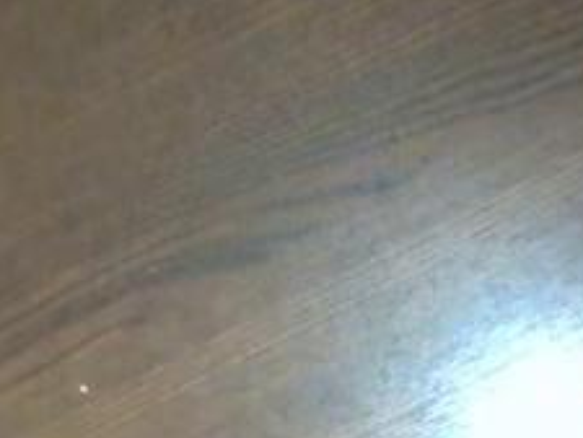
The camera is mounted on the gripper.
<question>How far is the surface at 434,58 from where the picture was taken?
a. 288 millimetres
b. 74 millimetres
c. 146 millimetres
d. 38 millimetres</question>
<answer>a</answer>
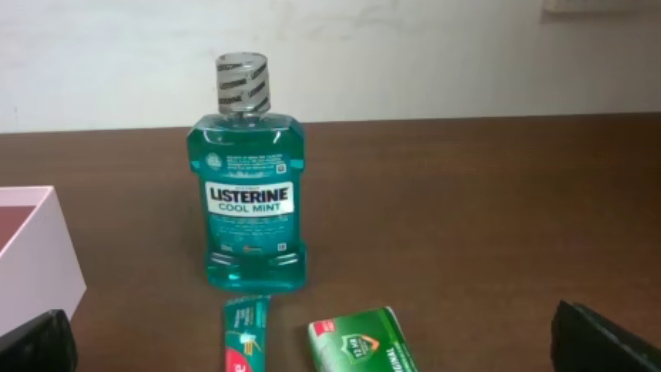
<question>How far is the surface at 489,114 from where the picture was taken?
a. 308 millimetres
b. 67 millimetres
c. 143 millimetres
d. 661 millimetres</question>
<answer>d</answer>
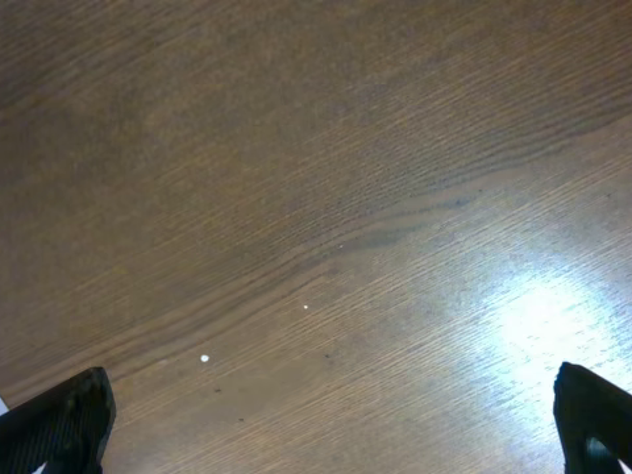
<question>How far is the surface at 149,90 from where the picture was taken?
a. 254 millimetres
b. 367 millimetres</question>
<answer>a</answer>
